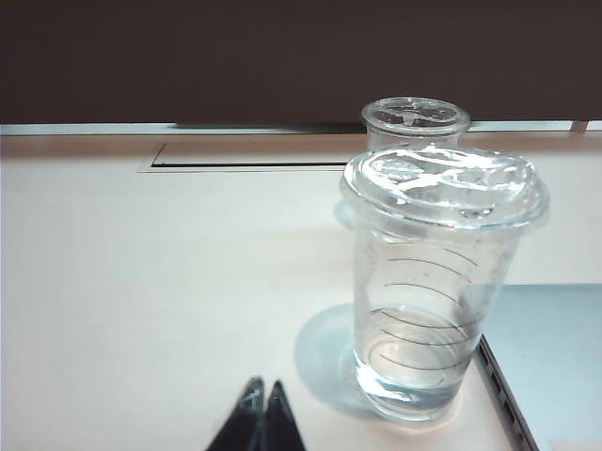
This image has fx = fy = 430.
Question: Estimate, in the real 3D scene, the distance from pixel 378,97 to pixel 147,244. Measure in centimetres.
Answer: approximately 43.6 cm

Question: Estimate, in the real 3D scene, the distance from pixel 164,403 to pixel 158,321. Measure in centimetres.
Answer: approximately 7.7 cm

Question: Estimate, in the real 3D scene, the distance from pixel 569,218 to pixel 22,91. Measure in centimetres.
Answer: approximately 76.8 cm

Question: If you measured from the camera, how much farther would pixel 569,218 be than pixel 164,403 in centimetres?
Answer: approximately 21.8 cm

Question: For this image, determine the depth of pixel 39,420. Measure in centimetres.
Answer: approximately 25.5 cm

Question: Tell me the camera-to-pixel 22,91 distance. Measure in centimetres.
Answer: approximately 64.4 cm

